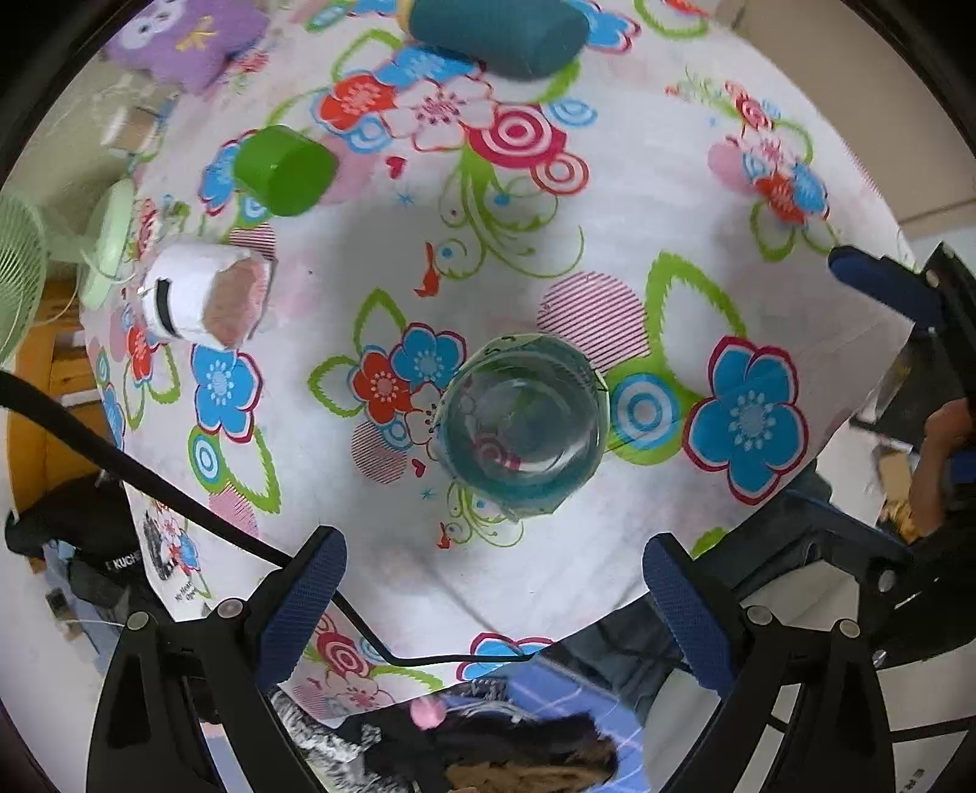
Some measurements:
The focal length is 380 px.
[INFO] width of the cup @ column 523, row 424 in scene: 2 inches.
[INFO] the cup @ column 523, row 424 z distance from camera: 5 inches.
